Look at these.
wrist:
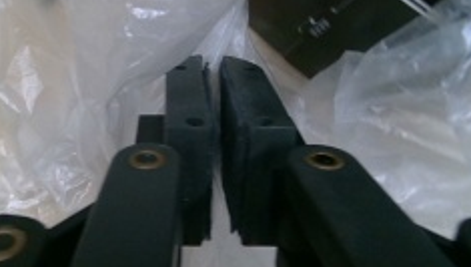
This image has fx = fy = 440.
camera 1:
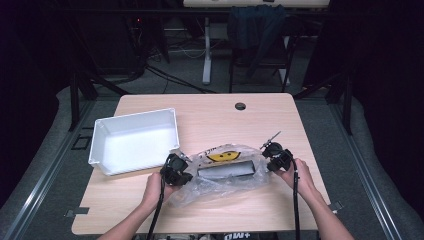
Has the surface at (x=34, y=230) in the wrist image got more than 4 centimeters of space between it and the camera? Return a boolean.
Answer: True
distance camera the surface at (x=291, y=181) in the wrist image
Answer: 7.6 centimeters
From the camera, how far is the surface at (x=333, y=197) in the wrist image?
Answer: 6.9 centimeters
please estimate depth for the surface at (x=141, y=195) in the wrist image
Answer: 6.6 centimeters
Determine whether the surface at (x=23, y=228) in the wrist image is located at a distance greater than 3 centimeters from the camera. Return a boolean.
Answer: True
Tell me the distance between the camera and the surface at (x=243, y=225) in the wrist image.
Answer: 8.8 centimeters
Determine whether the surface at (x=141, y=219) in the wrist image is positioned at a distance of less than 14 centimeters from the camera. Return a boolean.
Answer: True
